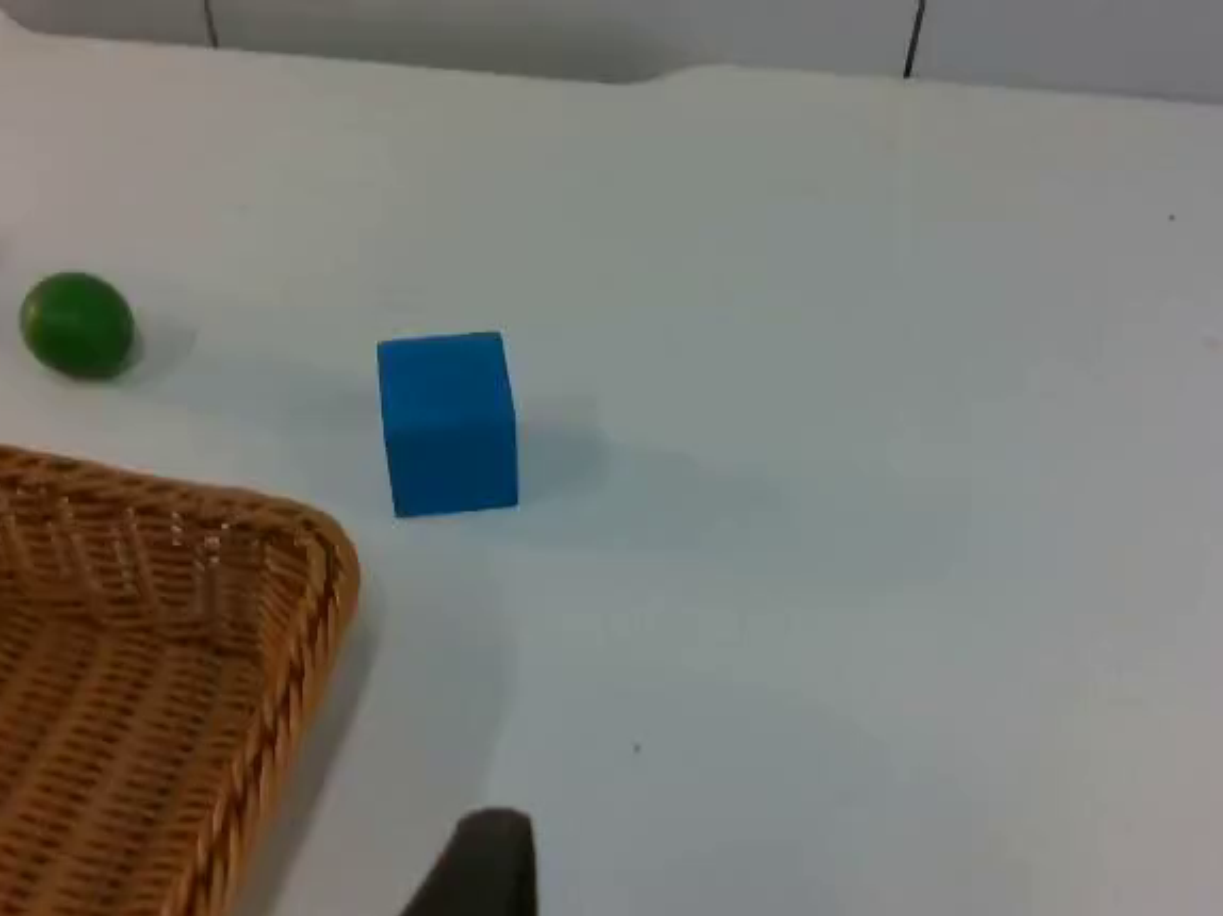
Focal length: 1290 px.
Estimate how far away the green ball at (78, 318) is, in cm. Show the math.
Actual size: about 4.3 cm
Edges: (78, 271), (78, 378)
Apparent size = 378 - 271 = 107 px
Depth = focal length * actual size / apparent size = 1290 * 4.3 / 107 = 51.8 cm
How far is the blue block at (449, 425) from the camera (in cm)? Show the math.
Actual size: about 7.0 cm
Edges: (441, 335), (457, 513)
Apparent size = sqrt((457 - 441)^2 + (513 - 335)^2) = 179 px
Depth = focal length * actual size / apparent size = 1290 * 7.0 / 179 = 50.4 cm
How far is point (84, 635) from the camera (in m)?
0.456
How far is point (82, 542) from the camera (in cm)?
44.2
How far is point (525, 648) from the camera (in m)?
0.473
